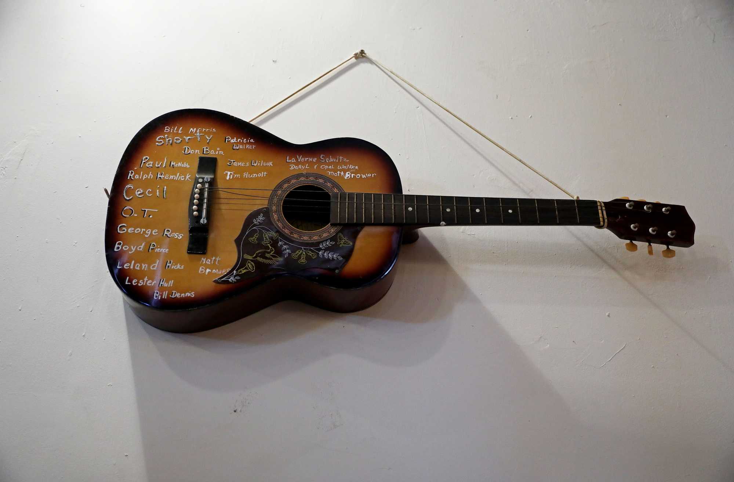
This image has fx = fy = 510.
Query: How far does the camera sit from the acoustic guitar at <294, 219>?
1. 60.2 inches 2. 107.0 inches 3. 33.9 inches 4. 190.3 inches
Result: 3.
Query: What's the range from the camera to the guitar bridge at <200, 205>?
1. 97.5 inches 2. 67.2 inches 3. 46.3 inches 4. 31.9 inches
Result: 4.
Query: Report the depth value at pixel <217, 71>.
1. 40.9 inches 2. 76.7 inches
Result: 1.
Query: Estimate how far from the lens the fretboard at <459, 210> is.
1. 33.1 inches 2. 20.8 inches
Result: 1.
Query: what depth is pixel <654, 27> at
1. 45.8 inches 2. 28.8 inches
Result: 1.
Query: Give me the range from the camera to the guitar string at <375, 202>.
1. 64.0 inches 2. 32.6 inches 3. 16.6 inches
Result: 2.
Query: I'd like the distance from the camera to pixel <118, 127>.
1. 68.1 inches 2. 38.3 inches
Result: 2.
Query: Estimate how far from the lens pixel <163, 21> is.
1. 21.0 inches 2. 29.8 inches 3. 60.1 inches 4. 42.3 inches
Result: 4.
